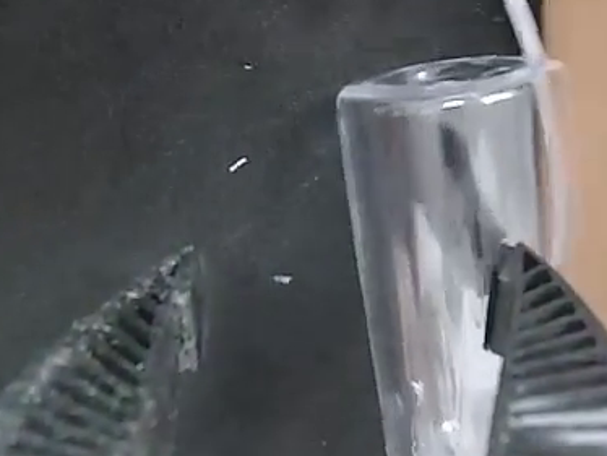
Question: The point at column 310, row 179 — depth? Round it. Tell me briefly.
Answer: Close to 16 centimetres.

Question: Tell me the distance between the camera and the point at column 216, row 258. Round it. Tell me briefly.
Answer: Around 16 centimetres.

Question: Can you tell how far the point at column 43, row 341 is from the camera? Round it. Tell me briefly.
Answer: 16 centimetres, roughly.

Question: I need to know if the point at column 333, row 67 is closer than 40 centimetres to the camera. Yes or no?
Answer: yes

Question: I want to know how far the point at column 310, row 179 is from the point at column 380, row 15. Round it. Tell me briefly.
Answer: Estimated: 4 centimetres.

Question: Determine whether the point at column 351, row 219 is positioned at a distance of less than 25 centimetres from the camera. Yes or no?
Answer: yes

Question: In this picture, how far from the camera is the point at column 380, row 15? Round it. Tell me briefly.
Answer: Close to 15 centimetres.

